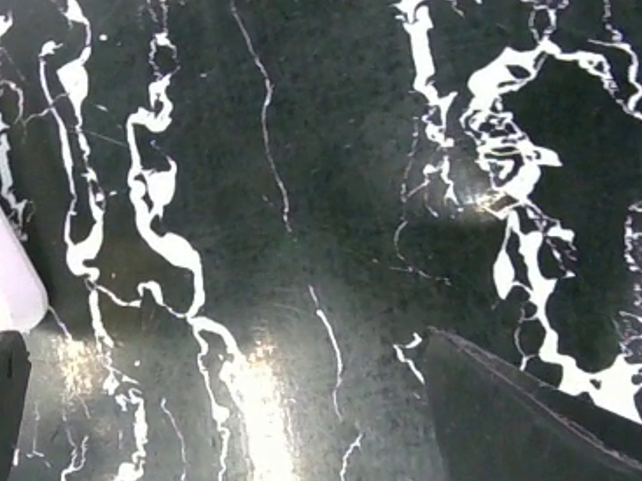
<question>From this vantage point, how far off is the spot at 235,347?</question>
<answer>11.0 in</answer>
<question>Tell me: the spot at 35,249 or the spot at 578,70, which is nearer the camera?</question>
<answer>the spot at 578,70</answer>
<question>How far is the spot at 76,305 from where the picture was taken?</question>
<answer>11.7 in</answer>
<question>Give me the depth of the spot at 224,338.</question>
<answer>11.0 in</answer>
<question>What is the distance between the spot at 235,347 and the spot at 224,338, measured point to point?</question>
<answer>0.2 in</answer>
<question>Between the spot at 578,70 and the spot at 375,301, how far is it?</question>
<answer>4.1 in</answer>
